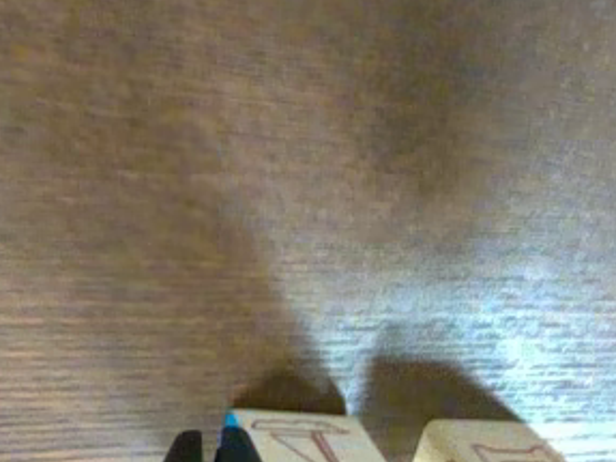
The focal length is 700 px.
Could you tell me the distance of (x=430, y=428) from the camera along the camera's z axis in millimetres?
175

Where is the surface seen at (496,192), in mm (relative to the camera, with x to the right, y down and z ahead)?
(41, -9, 160)

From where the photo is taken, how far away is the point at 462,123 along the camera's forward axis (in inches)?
5.96

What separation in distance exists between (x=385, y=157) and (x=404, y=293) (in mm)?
32

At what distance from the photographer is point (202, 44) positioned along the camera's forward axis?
0.127 m

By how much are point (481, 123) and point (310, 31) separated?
0.044 meters

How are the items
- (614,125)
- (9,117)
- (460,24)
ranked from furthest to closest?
(614,125) → (460,24) → (9,117)

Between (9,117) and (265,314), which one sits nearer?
(9,117)

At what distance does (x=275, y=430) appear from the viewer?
15.1cm

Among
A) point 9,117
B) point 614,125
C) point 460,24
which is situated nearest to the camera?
point 9,117

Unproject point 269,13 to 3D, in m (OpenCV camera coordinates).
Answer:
(-0.007, -0.041, 0.130)

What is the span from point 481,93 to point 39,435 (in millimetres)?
118

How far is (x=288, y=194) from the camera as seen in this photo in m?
0.143

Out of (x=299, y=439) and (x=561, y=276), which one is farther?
(x=561, y=276)

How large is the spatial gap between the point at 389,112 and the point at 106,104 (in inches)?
2.25

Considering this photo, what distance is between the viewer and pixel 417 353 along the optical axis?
168 mm

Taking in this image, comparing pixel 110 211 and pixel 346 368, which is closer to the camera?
pixel 110 211

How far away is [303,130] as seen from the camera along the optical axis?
0.459 feet

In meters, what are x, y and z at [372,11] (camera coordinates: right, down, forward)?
(0.012, -0.042, 0.137)

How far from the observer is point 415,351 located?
0.549 ft

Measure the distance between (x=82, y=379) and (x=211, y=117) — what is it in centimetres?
6.1

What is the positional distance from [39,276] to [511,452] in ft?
0.378

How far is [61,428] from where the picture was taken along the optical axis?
143 mm
